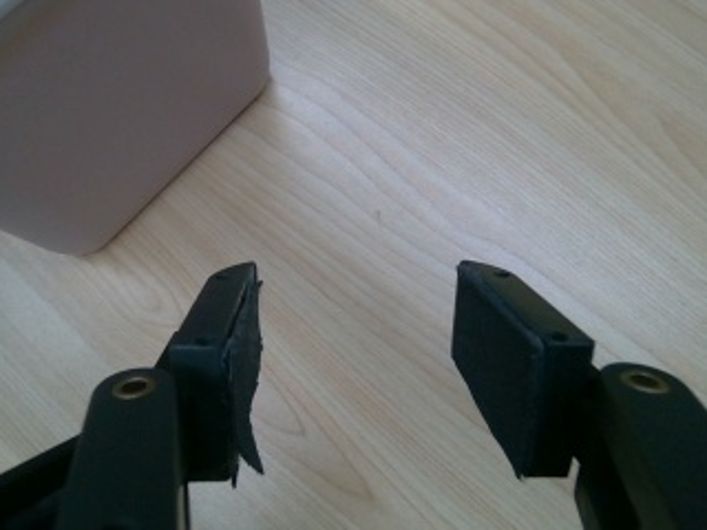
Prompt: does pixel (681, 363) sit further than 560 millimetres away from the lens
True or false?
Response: False.

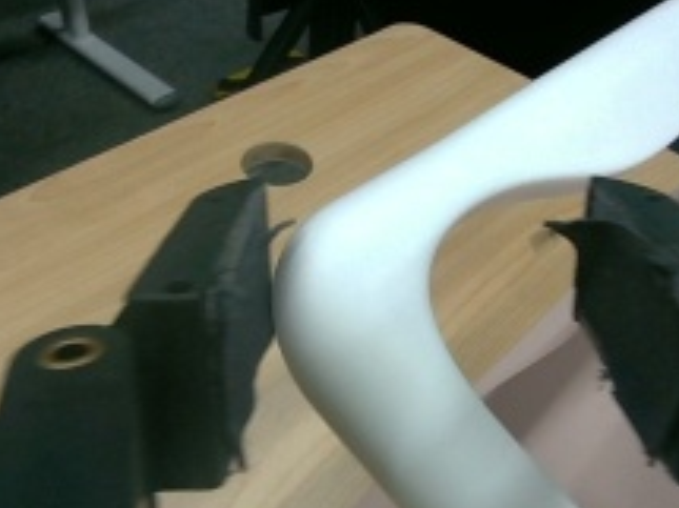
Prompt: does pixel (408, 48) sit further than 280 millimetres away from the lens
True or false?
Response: True.

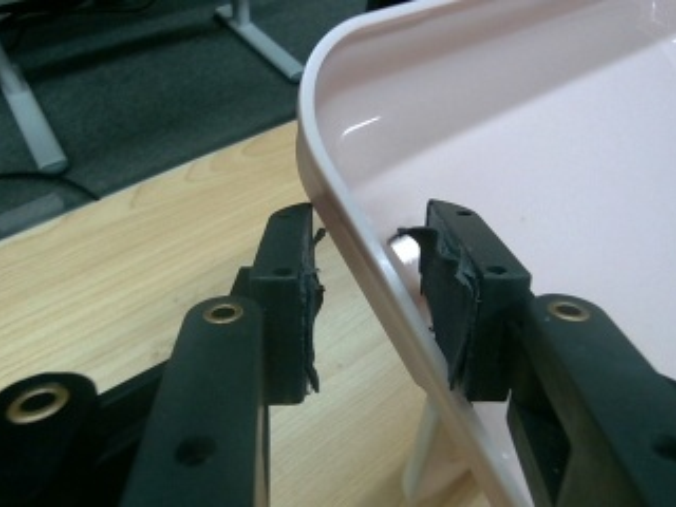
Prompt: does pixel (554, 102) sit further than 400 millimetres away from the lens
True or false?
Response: False.

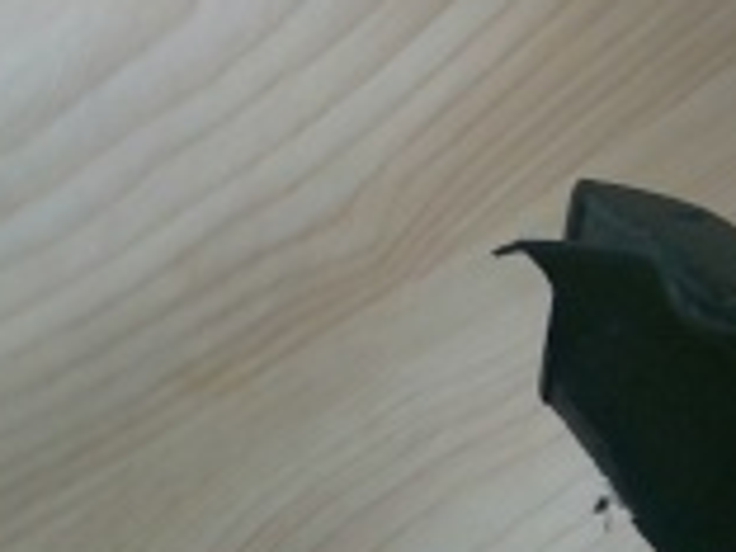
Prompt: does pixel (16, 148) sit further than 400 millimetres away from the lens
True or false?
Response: False.

